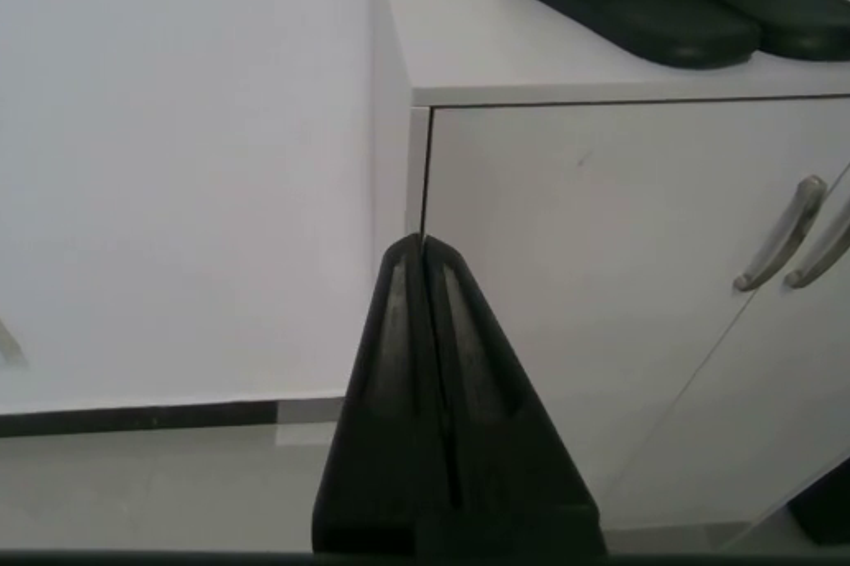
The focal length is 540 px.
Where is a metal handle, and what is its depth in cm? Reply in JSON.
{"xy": [798, 219], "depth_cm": 30.4}
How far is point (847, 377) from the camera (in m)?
0.459
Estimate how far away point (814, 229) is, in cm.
32.2
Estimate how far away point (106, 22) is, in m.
0.462
